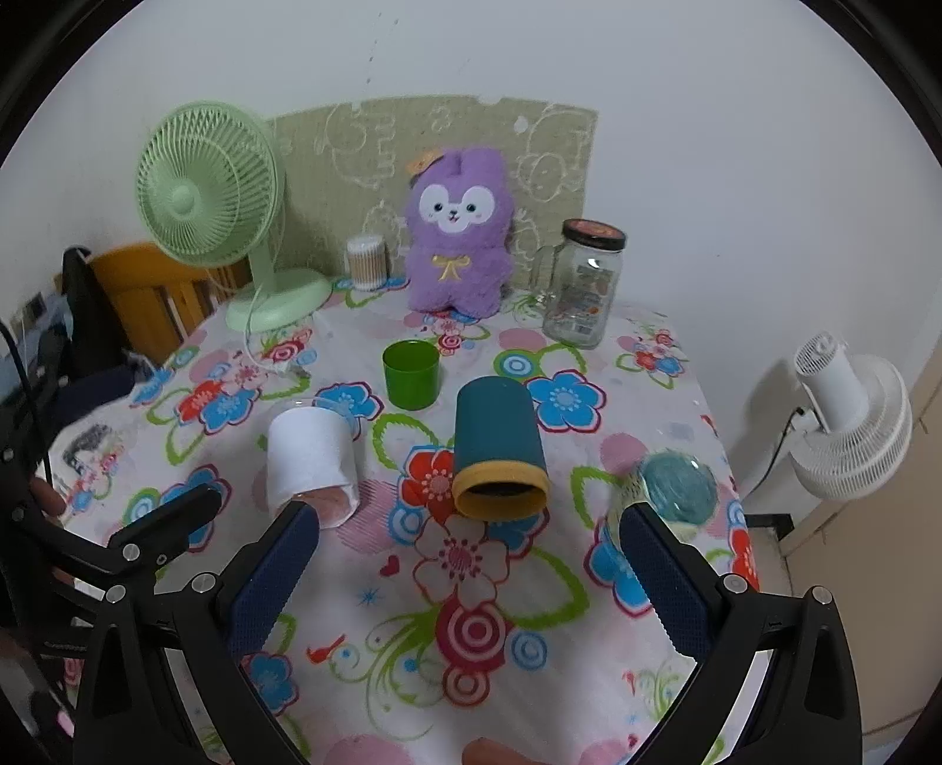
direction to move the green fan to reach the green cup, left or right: right
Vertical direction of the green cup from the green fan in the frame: down
